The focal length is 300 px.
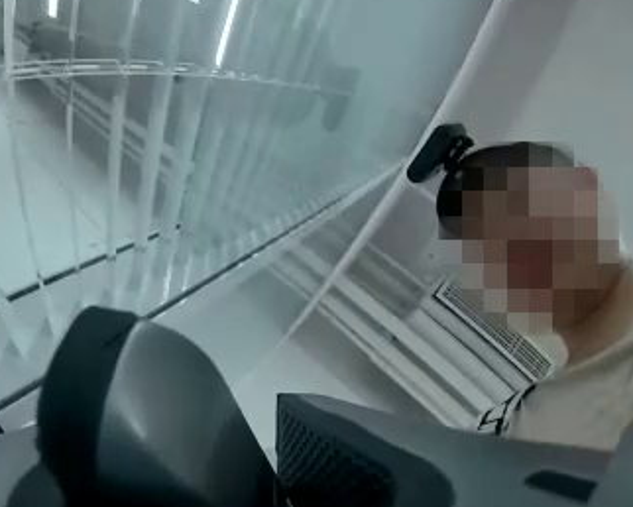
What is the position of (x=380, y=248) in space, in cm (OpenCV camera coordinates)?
(46.7, -3.6, 222.8)

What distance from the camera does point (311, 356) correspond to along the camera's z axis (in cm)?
196.9

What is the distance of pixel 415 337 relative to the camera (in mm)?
1845

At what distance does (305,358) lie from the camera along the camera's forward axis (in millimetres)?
1912

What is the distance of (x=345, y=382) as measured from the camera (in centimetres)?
205.6

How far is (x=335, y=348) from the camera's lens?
2206 millimetres

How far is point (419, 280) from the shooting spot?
2.139 m

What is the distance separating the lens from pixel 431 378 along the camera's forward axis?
1.914m

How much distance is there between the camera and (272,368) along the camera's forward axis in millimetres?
1648

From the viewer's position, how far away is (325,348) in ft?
6.950
